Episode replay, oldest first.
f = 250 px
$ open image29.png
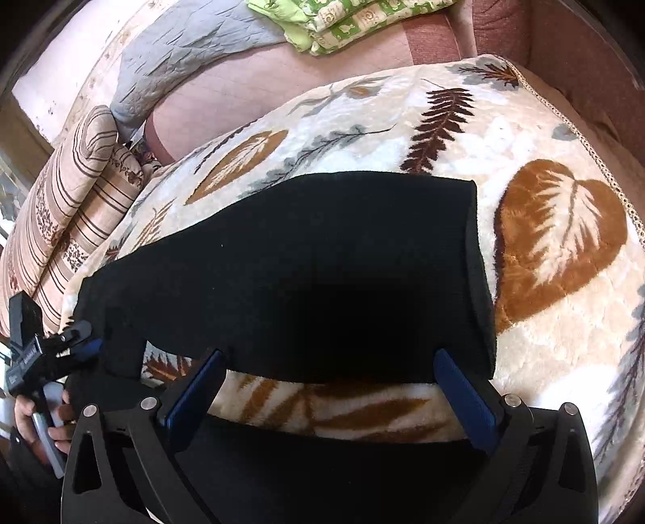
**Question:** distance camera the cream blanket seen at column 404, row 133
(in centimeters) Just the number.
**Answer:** 18.7

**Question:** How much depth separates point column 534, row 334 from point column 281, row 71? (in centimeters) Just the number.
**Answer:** 25.2

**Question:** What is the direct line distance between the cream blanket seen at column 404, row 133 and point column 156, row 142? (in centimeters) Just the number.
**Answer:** 65.9

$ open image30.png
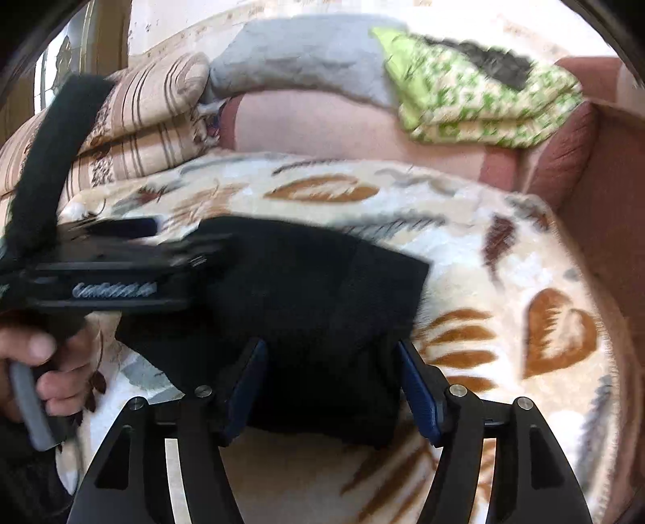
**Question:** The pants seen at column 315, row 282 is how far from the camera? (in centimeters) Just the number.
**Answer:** 14.7

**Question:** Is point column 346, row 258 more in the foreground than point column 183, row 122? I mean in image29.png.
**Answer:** yes

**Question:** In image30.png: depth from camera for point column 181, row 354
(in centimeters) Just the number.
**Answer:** 12.0

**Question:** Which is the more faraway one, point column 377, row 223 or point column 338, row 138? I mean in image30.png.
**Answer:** point column 338, row 138

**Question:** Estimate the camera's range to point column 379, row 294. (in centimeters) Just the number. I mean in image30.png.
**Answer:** 14.2

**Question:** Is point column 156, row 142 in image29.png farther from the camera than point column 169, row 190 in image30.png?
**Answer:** yes

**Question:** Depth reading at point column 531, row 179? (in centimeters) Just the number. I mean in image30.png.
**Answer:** 39.8

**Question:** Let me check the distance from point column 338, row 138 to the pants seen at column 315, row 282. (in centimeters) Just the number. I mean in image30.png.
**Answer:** 47.4

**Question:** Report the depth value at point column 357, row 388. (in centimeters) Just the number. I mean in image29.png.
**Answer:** 11.0

